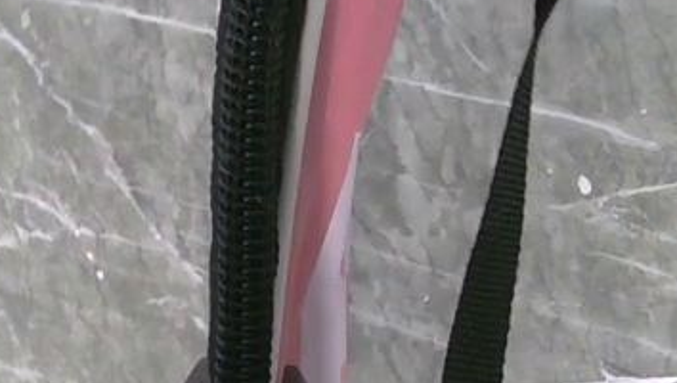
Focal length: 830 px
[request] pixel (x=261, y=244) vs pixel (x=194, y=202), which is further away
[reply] Pixel (x=194, y=202).
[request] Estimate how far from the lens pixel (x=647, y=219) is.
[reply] 35.2cm.
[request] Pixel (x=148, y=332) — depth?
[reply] 39.1cm.
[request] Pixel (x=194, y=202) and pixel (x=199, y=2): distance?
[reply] 9.3cm.
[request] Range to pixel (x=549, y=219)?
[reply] 35.9cm.
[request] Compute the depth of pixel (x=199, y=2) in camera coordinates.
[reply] 39.5cm.
